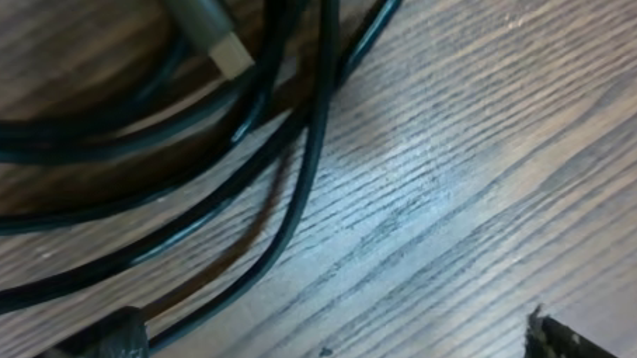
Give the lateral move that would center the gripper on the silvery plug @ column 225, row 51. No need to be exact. Left 2 cm.
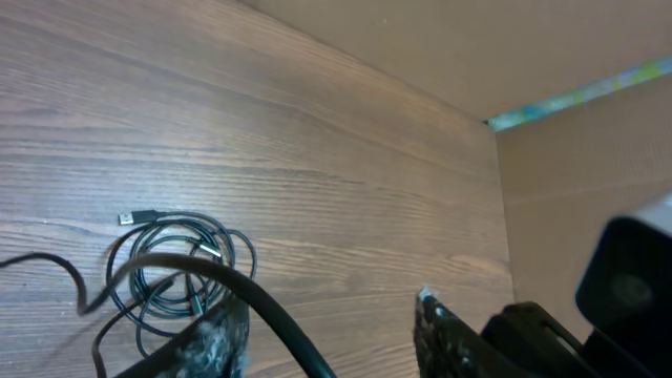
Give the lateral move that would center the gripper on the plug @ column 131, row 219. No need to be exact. Left 24 cm.
